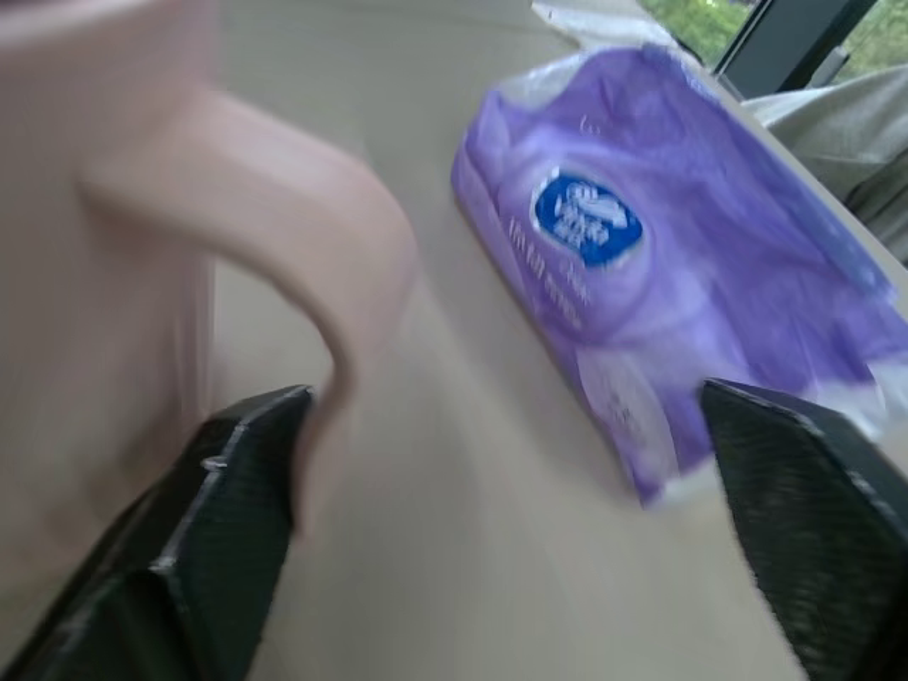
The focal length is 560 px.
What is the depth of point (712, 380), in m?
0.097
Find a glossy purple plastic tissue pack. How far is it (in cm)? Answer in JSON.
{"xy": [681, 271], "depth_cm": 15.5}
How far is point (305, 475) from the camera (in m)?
0.084
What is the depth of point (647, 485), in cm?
14.3
